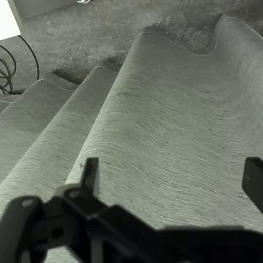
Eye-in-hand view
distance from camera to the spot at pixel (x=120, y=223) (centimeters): 9.0
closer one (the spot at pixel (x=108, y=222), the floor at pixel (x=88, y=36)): spot at pixel (x=108, y=222)
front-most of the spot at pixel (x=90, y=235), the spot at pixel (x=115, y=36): spot at pixel (x=90, y=235)
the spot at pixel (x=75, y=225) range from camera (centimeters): 11.1
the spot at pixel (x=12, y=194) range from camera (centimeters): 56.2
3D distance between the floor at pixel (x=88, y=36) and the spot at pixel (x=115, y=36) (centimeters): 16.6
